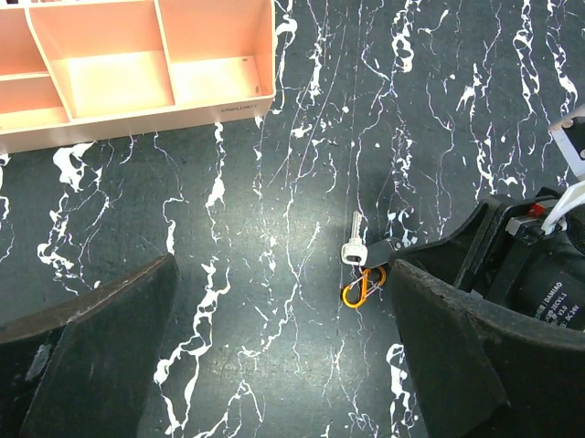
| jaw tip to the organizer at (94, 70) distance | 25.6 centimeters |
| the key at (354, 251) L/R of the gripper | right |
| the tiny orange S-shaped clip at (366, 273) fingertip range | 21.6 centimeters |
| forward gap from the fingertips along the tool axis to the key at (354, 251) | 12.0 centimeters |
